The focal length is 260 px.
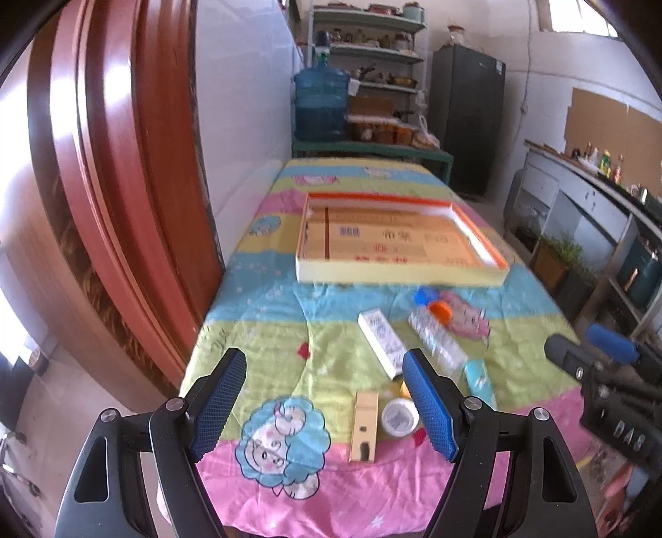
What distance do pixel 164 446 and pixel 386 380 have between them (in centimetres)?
19.8

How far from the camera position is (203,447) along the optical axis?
62 mm

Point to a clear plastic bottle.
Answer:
(435, 339)

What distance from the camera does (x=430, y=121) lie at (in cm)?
187.2

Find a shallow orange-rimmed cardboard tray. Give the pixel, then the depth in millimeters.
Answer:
(404,277), 307 millimeters

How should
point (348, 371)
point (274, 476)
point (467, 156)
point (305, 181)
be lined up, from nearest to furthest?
point (274, 476), point (348, 371), point (305, 181), point (467, 156)

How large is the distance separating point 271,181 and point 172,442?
64.5 cm

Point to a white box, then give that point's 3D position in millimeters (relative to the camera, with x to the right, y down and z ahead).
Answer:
(380, 344), at (51, 57, 236)

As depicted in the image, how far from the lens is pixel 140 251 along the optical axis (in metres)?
0.200

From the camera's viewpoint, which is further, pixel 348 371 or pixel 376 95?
pixel 376 95

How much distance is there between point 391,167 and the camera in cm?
77.3

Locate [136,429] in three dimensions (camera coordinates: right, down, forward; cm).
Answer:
(-6.3, 4.8, 5.7)

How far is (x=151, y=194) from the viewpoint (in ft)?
0.557

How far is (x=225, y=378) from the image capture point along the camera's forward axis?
0.295ft

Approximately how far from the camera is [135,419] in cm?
6.1

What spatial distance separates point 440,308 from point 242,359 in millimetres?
234

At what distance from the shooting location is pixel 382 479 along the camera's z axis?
14.8 cm

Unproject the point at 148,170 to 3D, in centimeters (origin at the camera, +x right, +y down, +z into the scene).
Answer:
(-14.6, -9.4, 15.7)

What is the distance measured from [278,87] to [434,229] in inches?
24.97

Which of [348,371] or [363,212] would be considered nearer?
[348,371]
